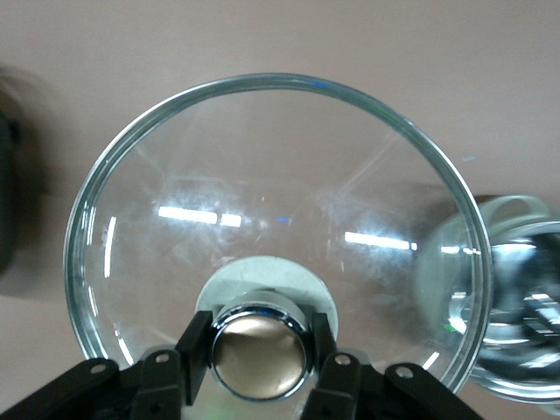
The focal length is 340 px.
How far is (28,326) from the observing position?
2.140 feet

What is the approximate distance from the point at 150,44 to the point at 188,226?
41.6cm

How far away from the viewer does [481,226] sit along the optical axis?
0.187 metres

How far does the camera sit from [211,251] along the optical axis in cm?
22.8

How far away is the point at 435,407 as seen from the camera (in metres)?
0.091

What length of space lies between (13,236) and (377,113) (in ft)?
2.147

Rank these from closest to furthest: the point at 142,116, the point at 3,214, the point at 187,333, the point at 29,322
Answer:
the point at 187,333, the point at 142,116, the point at 3,214, the point at 29,322

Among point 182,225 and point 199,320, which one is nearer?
point 199,320

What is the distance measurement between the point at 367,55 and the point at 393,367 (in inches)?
18.37

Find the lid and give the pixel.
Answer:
(270, 210)

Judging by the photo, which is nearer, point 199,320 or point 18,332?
point 199,320

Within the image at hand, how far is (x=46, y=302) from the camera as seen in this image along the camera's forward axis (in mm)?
634

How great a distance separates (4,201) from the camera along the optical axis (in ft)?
1.758

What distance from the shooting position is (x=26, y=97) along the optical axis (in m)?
0.548

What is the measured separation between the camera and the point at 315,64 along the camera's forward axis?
0.489m

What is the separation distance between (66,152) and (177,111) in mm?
481

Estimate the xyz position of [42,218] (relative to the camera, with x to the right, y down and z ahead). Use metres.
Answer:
(-0.426, 0.008, 0.595)

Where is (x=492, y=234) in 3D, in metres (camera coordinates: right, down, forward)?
(0.303, 0.029, 0.486)
